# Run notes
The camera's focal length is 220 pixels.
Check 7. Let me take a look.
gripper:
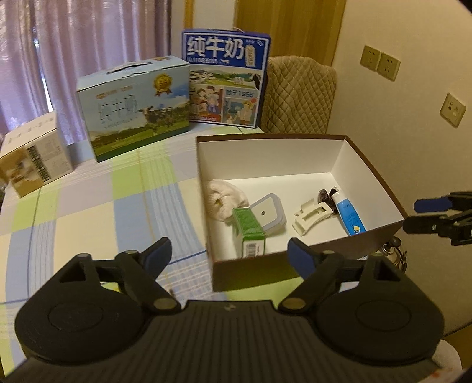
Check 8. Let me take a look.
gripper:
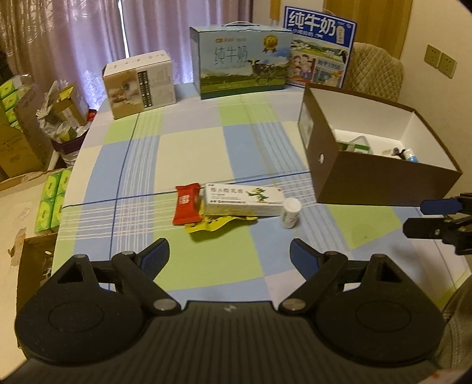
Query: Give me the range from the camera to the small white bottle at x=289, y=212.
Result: 301 mm.
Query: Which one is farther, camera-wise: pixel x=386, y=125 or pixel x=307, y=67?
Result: Pixel x=307, y=67.
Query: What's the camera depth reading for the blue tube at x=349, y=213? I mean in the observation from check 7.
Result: 401 mm.
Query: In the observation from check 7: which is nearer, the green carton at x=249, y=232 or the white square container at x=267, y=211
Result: The green carton.
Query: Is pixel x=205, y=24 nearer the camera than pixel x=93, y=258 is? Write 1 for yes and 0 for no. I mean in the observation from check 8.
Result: 0
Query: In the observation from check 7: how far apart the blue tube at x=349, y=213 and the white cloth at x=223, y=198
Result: 258 mm.
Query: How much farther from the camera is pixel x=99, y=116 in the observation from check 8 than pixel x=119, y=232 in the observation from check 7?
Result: 171 mm.
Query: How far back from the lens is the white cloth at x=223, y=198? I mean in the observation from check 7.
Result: 380 mm.
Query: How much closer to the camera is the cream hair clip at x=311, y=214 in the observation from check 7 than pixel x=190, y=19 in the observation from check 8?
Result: 709 mm.
